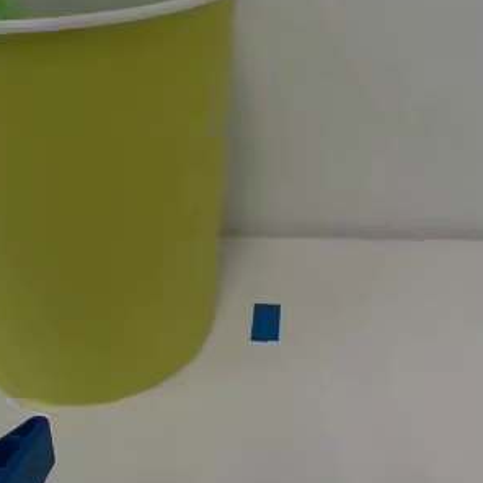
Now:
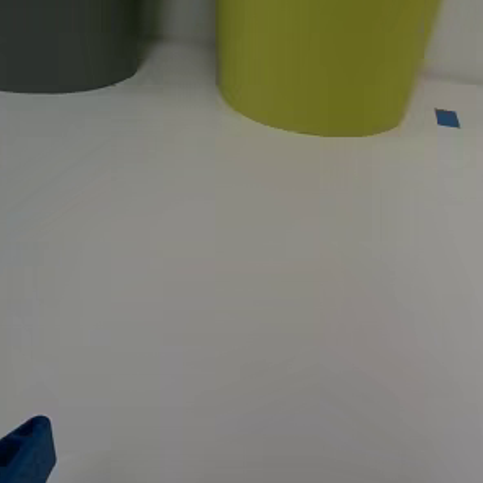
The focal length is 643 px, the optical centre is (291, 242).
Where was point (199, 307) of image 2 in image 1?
out of view
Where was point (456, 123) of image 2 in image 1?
[275, 330]
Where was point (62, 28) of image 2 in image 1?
out of view
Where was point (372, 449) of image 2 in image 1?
out of view
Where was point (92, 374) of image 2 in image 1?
out of view
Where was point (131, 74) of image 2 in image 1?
out of view
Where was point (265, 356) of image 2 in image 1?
out of view
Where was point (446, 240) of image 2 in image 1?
out of view
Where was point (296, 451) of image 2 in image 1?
out of view
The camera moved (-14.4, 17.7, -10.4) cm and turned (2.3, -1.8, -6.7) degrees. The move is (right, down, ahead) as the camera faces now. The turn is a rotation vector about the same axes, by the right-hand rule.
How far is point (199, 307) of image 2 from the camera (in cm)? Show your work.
Same point in image 1: out of view, so can't triangulate
Depth: about 29.8 cm
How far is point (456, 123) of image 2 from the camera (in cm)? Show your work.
Same point in image 1: (275, 330)
Lens distortion: small
Corrected for the turn = (275, 330) rotated by (-2.3, 1.8, 6.7) degrees = (283, 355)
Parallax in y = 355 - 123 = 232 px
Pixels from centre = 355 - 242 = 113 px
Depth = (focal length * move down - pixels from centre * move ahead) / parallax = (643 * 17.7 - 113 * (-10.4)) / 232 = (11381.1 - (-1175.2)) / 232 = 12556.3 / 232 = 54.1 cm
